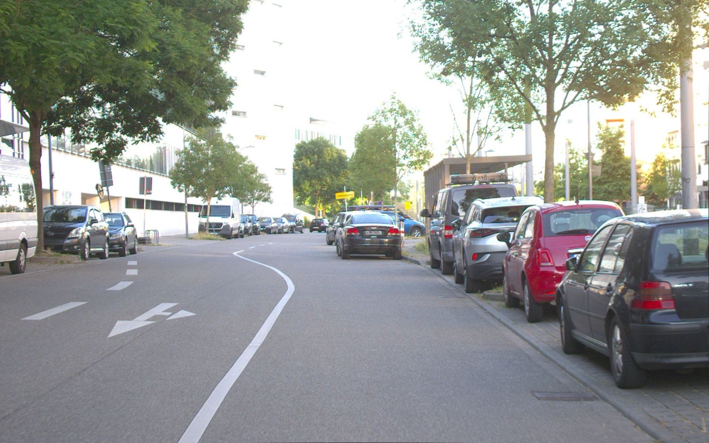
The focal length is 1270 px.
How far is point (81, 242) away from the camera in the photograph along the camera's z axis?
34637 millimetres

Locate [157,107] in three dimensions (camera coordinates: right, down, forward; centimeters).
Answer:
(-546, -304, 3557)

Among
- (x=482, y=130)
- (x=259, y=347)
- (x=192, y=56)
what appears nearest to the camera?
(x=259, y=347)

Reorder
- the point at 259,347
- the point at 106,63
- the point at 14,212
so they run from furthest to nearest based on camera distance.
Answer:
the point at 14,212
the point at 106,63
the point at 259,347

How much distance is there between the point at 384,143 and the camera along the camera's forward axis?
60084 millimetres

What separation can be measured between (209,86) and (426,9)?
1425 cm

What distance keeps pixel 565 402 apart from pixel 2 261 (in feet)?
57.9

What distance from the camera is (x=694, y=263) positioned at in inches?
380

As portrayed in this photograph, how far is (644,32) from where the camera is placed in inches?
711

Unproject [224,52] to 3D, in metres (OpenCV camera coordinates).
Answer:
(-3.54, -4.53, 35.09)

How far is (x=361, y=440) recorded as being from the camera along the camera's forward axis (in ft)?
27.3

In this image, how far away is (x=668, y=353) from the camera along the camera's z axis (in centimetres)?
955

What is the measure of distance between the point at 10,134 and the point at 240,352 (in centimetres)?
2978

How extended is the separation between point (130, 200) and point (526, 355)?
188ft

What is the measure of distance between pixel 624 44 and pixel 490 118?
15.6 metres

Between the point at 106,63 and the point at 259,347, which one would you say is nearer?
the point at 259,347

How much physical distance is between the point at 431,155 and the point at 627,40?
1665 inches

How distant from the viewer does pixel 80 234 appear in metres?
34.9

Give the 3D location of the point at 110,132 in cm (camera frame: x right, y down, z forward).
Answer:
(-714, -248, 3733)

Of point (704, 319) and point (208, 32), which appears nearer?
point (704, 319)

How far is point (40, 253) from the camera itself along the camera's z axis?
28.4m

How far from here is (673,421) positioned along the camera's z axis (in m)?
8.92

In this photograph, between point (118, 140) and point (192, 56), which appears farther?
point (118, 140)
